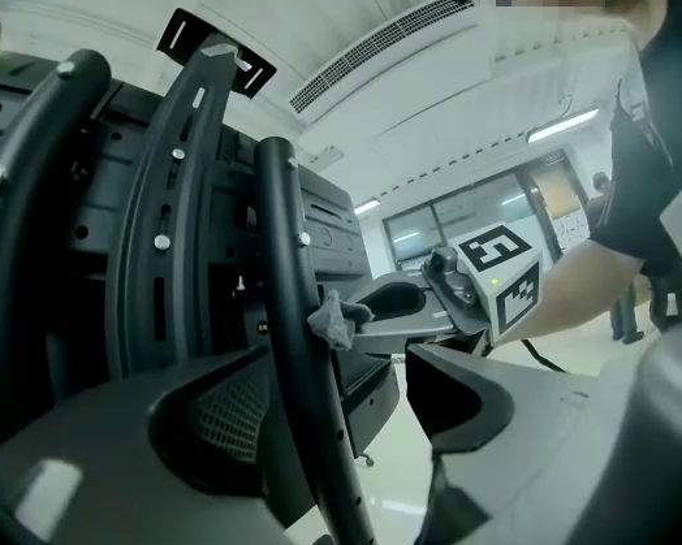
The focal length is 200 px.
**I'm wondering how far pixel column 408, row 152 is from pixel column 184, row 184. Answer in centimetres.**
My estimate is 281.8 cm.

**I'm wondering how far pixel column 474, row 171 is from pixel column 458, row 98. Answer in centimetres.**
My estimate is 192.3 cm.

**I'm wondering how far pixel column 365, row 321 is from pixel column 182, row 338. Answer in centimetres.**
My estimate is 14.3 cm.

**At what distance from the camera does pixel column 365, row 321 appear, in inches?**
6.6 in.

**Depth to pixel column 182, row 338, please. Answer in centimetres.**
The depth is 11.7 cm.

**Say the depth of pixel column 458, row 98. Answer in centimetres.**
116.4 cm from the camera.

